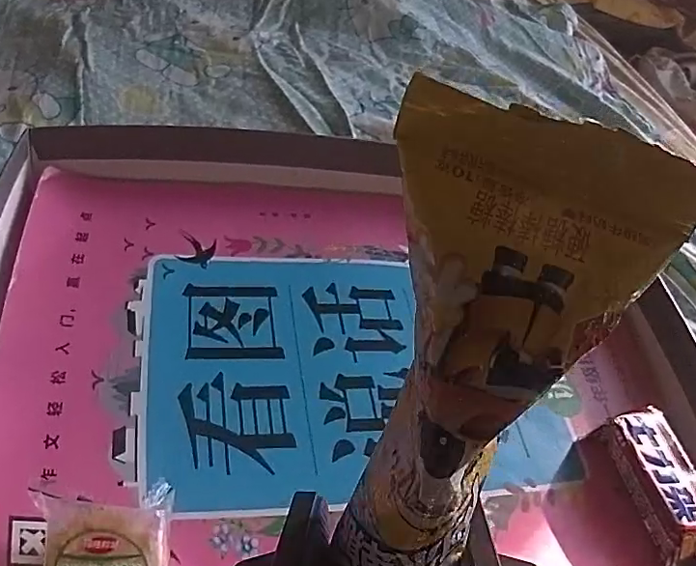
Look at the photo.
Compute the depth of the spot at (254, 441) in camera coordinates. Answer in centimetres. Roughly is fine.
20 cm

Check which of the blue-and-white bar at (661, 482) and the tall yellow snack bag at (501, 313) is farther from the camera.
The blue-and-white bar

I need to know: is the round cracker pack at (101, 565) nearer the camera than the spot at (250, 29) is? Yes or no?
Yes

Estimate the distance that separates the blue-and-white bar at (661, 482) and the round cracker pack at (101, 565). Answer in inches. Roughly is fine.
8 in

